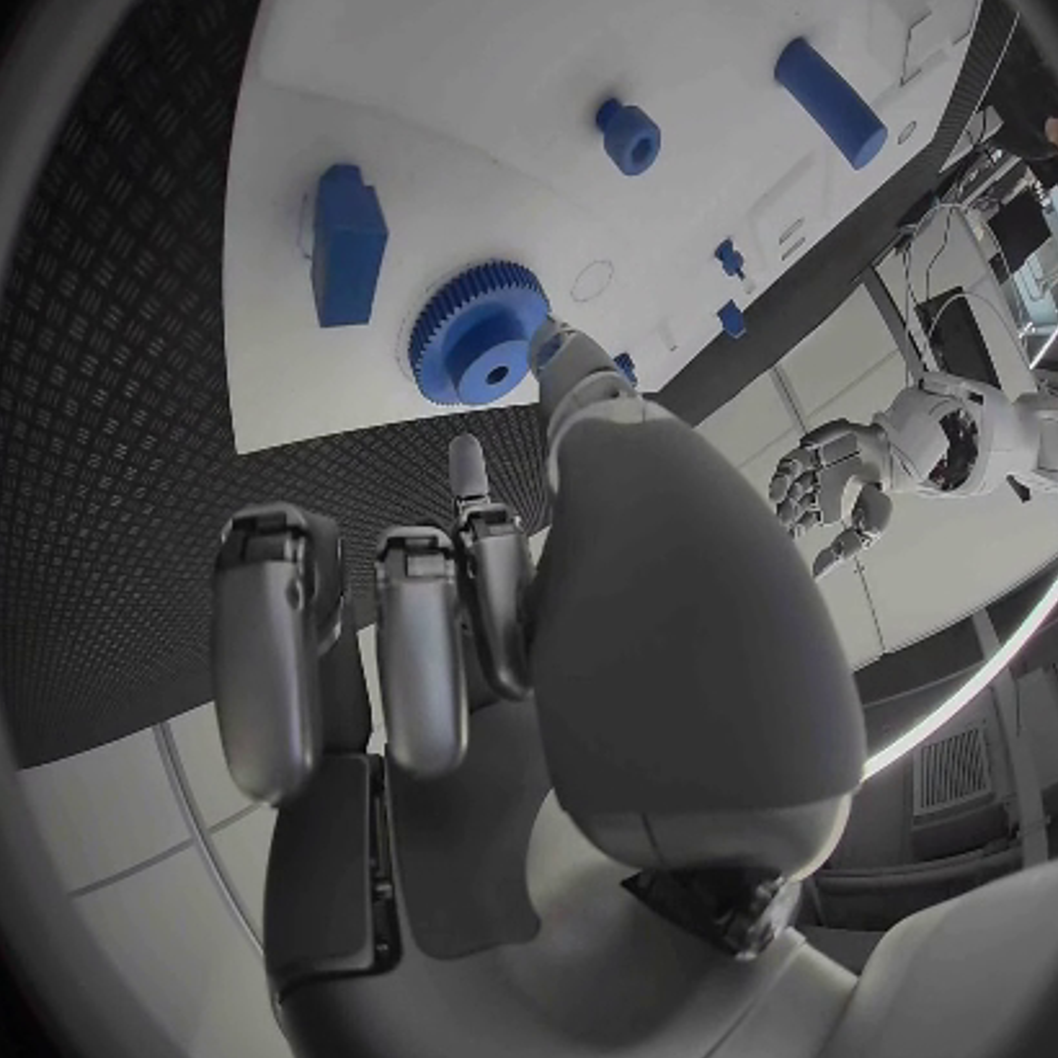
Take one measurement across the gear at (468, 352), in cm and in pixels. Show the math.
Real size ≈ 5.7 cm
Edges: (450, 406), (500, 262)
Apparent size = √((500 - 450)² + (406 - 262)²) = 152 px
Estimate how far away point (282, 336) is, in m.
0.079
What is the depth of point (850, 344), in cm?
105.5
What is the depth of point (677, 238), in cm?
16.0
